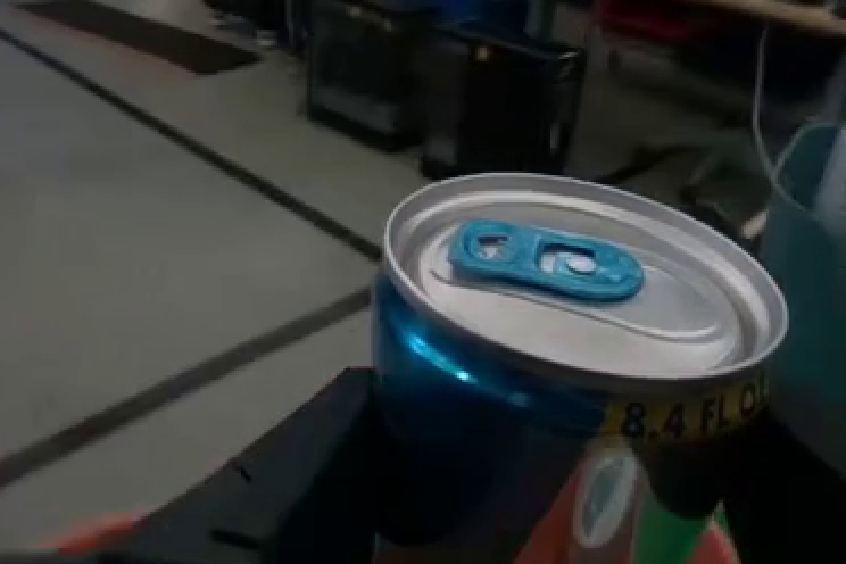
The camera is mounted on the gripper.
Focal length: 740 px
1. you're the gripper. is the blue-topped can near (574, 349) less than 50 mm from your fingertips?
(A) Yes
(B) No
(A)
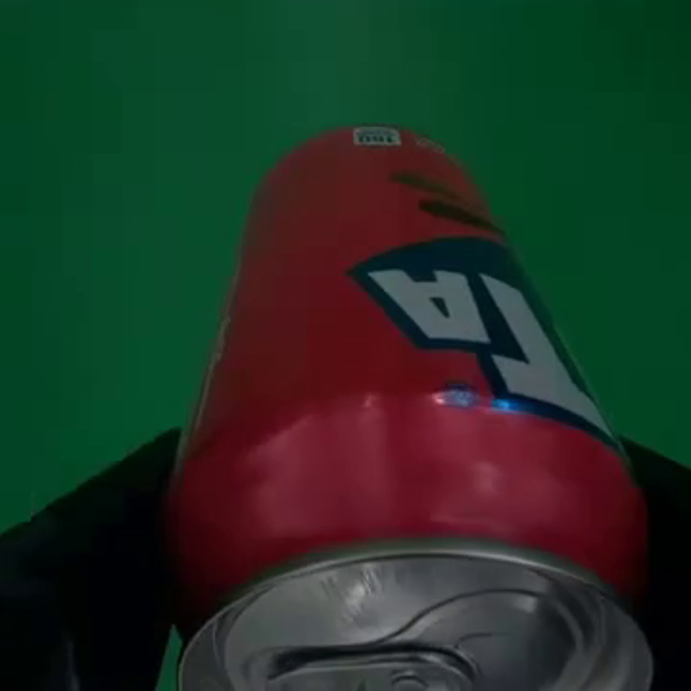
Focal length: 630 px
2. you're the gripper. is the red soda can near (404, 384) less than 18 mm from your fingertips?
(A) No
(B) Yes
(A)
